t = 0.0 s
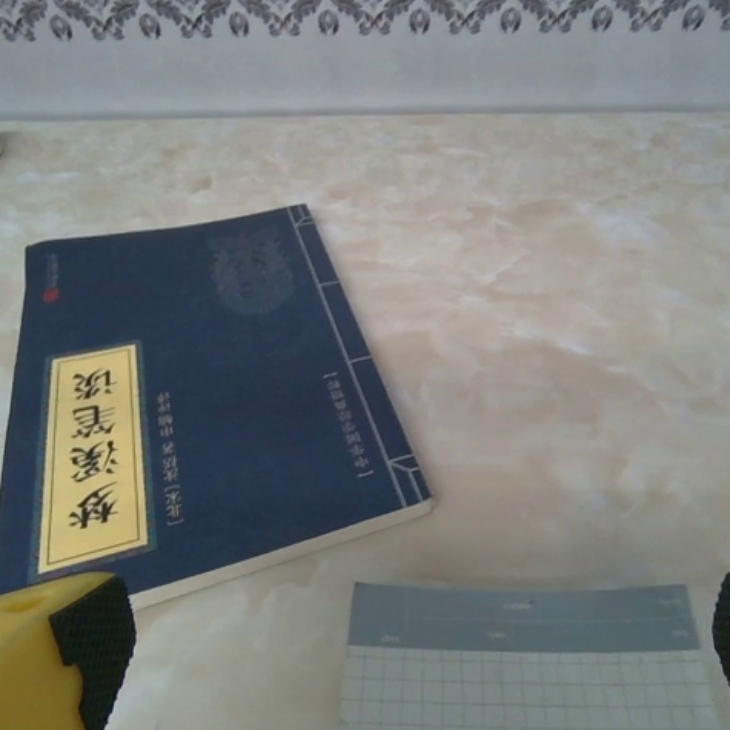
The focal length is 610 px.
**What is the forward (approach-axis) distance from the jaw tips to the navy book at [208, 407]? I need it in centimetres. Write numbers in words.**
twelve centimetres

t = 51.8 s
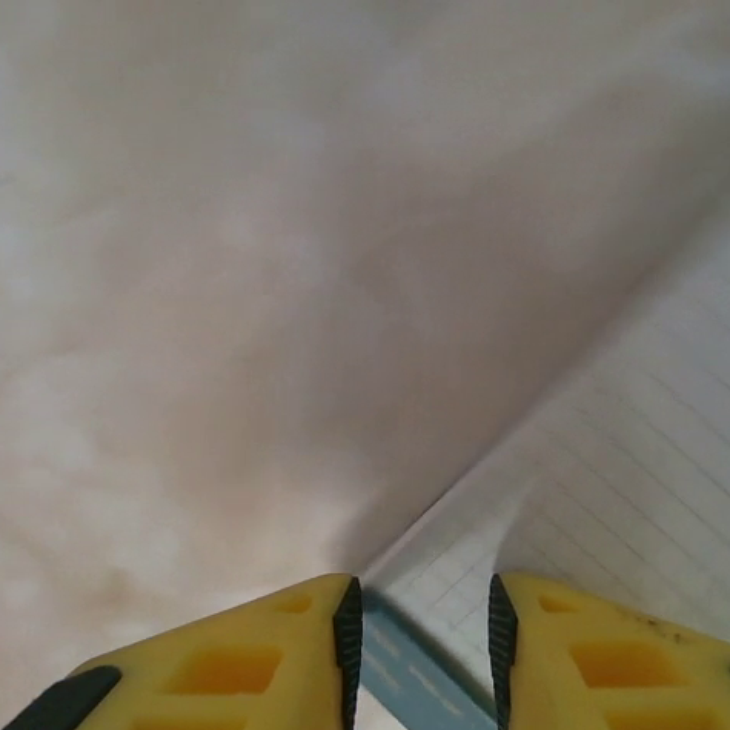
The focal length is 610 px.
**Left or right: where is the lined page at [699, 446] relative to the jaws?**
right

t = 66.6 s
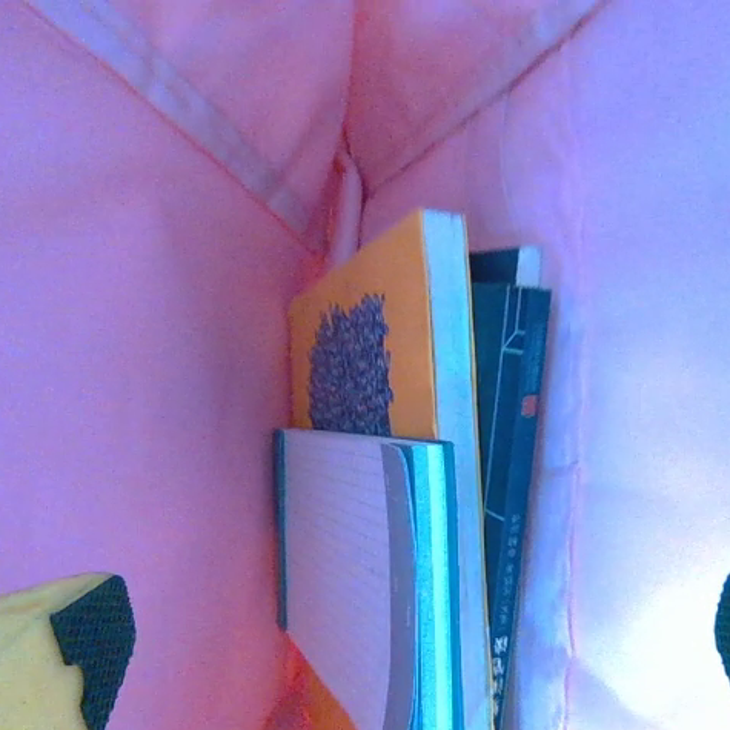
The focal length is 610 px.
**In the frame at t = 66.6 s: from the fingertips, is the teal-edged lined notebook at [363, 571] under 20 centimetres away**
yes

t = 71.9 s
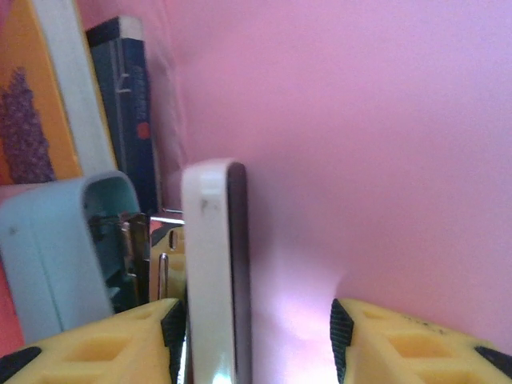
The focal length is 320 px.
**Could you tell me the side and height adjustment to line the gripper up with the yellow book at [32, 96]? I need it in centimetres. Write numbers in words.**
ten centimetres left, five centimetres up

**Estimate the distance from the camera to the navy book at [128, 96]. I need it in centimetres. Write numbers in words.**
twelve centimetres

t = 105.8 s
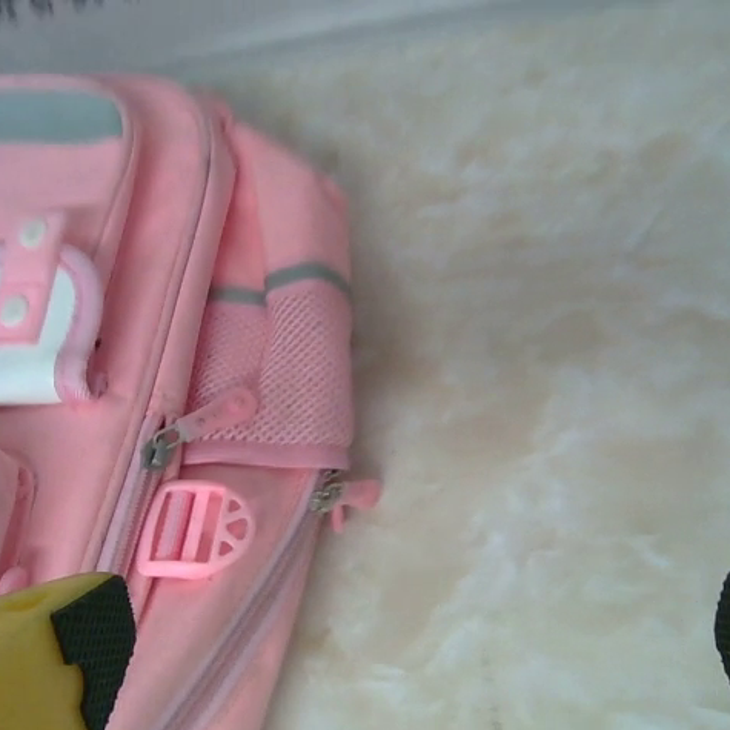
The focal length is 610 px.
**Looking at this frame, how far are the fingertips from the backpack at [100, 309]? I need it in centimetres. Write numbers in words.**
twenty centimetres

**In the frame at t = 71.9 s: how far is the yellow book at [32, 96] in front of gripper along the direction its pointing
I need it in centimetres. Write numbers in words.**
seven centimetres

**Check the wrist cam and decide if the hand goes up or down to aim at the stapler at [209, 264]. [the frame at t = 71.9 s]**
up

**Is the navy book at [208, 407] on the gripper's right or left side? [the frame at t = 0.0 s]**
left

